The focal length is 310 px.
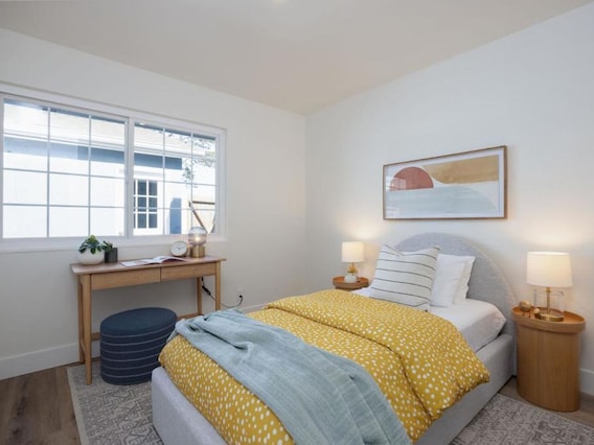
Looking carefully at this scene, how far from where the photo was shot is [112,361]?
2276 mm

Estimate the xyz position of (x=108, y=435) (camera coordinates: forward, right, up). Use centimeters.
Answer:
(176, -107, -120)

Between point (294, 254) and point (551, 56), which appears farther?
point (294, 254)

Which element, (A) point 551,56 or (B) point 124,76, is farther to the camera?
(B) point 124,76

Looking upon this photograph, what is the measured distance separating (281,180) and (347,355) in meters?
2.93

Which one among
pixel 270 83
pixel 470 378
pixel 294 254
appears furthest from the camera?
pixel 294 254

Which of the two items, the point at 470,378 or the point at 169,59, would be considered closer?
the point at 470,378

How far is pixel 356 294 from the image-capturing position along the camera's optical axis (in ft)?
8.20

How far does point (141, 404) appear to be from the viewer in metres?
2.04

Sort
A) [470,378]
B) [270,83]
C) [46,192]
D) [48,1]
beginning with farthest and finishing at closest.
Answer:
1. [270,83]
2. [46,192]
3. [48,1]
4. [470,378]

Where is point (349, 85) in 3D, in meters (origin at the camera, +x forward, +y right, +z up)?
(3.28, 0.57, 1.48)

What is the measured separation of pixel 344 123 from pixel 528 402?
308 cm

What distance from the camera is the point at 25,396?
2.15 meters

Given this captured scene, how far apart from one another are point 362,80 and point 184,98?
1.87 meters

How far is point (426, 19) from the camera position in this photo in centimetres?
220

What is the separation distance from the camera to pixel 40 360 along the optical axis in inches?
99.3

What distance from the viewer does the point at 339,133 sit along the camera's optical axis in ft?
12.3

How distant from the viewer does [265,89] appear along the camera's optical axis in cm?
339

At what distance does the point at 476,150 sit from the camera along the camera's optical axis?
2550 mm

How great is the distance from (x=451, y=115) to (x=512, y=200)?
0.92 meters

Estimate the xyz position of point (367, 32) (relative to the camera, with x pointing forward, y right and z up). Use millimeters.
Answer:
(2371, 551, 1478)

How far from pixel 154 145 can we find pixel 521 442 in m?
3.66

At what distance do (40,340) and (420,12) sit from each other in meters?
3.85
